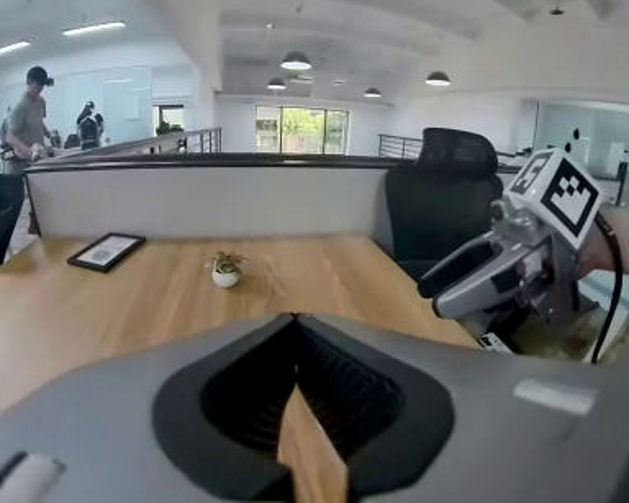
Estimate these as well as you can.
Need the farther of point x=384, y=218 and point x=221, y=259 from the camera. point x=384, y=218
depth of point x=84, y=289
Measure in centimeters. 47.8
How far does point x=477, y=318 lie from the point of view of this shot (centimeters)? 85.7
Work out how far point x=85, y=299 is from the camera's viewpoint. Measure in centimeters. 45.3
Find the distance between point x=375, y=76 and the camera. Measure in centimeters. 518.0
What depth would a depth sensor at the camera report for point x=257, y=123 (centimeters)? 523.3
